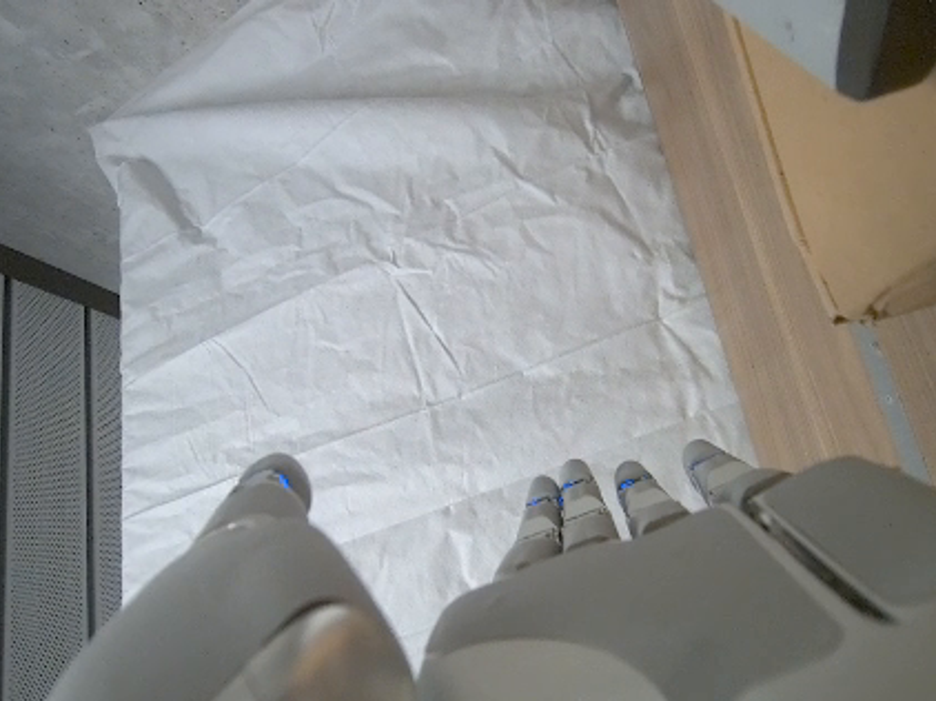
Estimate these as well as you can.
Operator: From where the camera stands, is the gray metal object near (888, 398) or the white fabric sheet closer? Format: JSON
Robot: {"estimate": "gray metal object"}
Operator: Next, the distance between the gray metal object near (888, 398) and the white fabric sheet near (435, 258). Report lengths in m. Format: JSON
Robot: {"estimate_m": 0.505}
